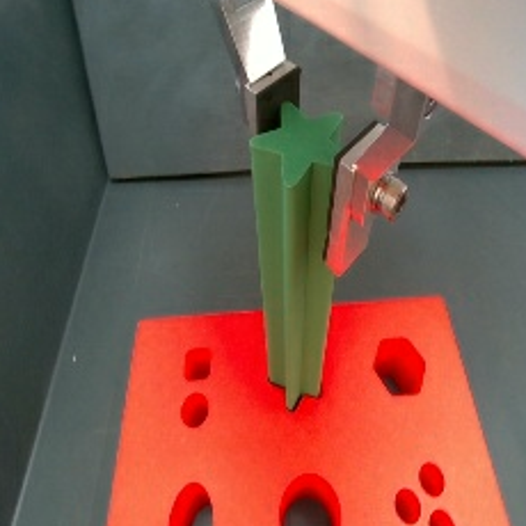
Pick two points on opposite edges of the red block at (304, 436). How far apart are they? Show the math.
True span ~ 21.9 cm
Edge pixels: (122, 436), (481, 436)
Apparent span = 481 - 122 = 359 px
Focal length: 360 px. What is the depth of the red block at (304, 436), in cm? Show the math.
Distance = focal length * true span / apparent span = 360 * 21.9 / 359 = 22.0 cm
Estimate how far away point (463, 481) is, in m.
0.206
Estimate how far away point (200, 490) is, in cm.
22.4
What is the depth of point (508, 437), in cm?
27.0
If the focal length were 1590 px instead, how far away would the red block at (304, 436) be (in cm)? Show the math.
Distance = focal length * true span / apparent span = 1590 * 21.9 / 359 = 97.0 cm
